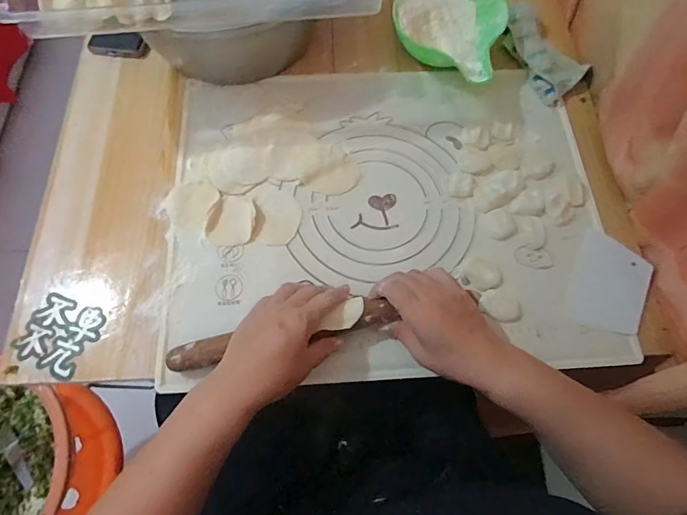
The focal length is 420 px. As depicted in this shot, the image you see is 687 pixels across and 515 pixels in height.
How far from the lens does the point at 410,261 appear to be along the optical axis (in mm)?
471

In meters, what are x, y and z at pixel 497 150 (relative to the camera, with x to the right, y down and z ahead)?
(0.194, -0.135, 0.525)

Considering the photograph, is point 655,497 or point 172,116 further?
point 172,116

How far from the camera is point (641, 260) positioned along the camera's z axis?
46.8cm

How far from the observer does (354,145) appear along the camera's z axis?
1.736 ft

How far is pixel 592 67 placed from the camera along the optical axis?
56.8cm

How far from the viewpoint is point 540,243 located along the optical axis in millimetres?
483

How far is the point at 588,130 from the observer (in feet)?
1.820

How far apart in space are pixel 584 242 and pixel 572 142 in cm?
14.0

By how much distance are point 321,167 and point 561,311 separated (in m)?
0.321

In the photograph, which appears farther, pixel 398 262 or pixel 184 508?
pixel 398 262

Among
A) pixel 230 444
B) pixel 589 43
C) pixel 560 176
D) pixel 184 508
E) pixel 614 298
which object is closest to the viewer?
pixel 184 508

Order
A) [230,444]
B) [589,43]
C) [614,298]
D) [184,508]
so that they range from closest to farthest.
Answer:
[184,508]
[230,444]
[614,298]
[589,43]

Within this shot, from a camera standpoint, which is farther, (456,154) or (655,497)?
(456,154)

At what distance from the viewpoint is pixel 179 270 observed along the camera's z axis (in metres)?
0.462

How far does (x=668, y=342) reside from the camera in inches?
17.56

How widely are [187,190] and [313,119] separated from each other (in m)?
0.182

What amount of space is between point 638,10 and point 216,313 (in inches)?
22.21

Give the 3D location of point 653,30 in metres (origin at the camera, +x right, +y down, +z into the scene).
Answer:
(0.324, -0.237, 0.434)

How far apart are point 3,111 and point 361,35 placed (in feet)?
3.442

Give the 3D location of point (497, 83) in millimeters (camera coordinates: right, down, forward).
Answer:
(211, -239, 571)

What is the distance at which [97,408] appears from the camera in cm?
63.4

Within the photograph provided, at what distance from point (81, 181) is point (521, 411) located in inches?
21.01
